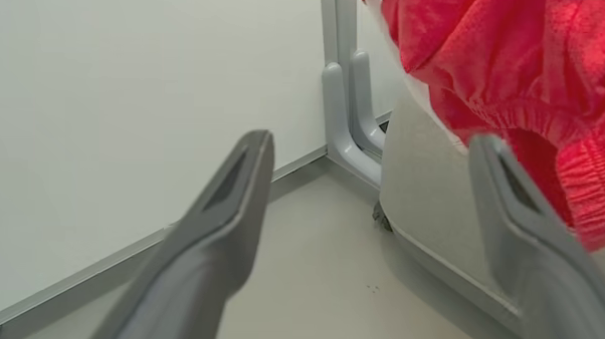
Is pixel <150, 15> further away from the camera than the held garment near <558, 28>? yes
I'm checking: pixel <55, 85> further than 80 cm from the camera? no
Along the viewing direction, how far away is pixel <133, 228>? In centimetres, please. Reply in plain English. 72.8 cm.
